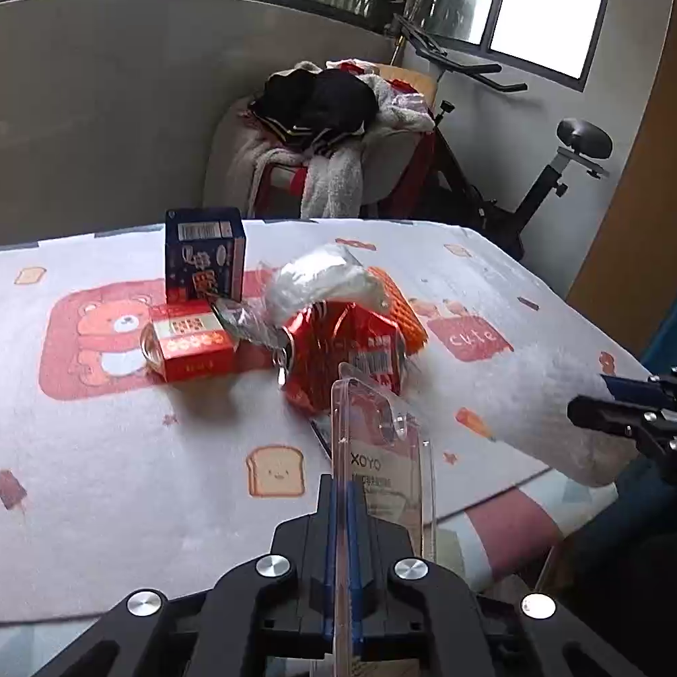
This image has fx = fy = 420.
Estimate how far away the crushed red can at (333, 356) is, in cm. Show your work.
Physical size ≈ 9.2 cm
Opposite edges: (287, 355), (405, 359)
Size in the image = √((405 - 287)² + (359 - 355)²) = 118 px
Distance from the camera = focal length · physical size / size in the image = 420 · 9.2 / 118 = 32.7 cm
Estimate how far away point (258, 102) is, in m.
1.052
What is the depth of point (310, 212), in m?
1.062
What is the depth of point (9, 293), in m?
0.373
